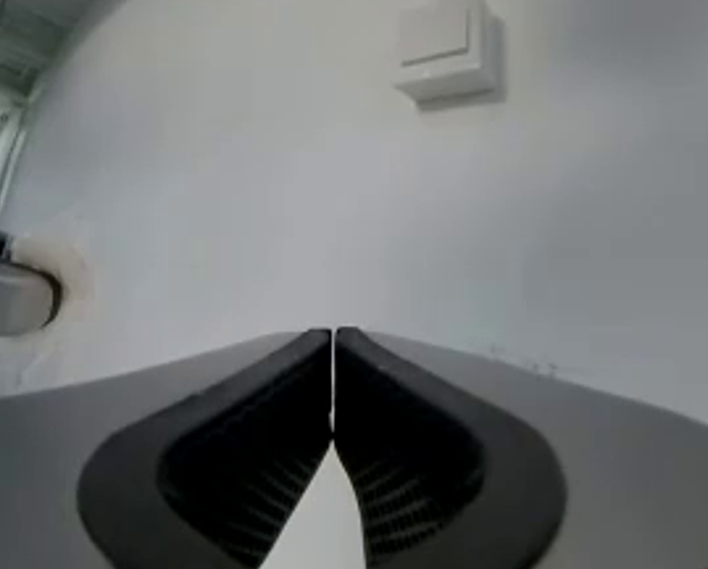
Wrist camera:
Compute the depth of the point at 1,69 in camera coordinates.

101.7 inches

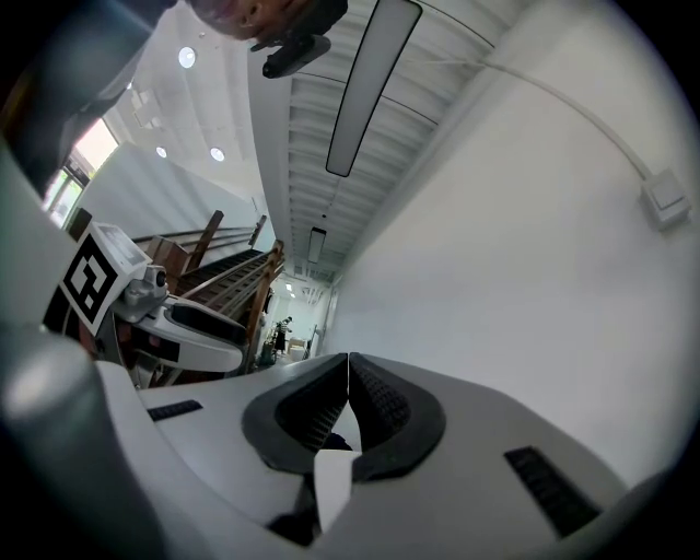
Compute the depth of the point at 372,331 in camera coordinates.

45.3 inches

